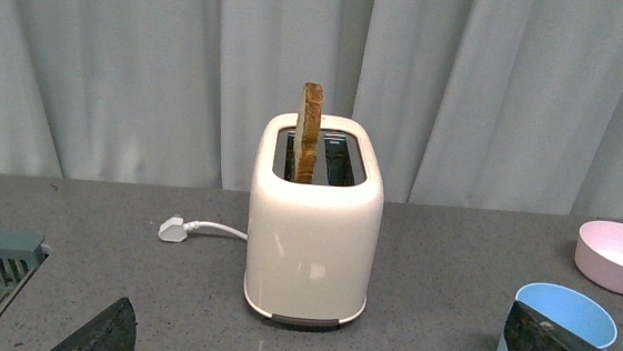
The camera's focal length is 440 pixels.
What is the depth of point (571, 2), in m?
0.555
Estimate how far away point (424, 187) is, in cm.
70.0
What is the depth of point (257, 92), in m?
0.650
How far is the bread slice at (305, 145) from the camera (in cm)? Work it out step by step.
Physical span ≈ 9.6 cm
Edges: (301, 183), (312, 83)
Apparent span = √((312 - 301)² + (183 - 83)²) = 101 px
Depth = focal length · physical span / apparent span = 440 · 9.6 / 101 = 41.8 cm
